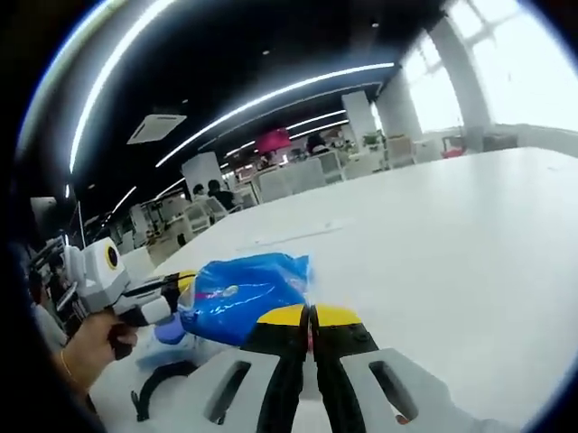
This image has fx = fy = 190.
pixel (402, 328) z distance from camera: 0.151m.
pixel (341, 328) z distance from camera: 0.080m.
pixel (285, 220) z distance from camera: 0.632m.
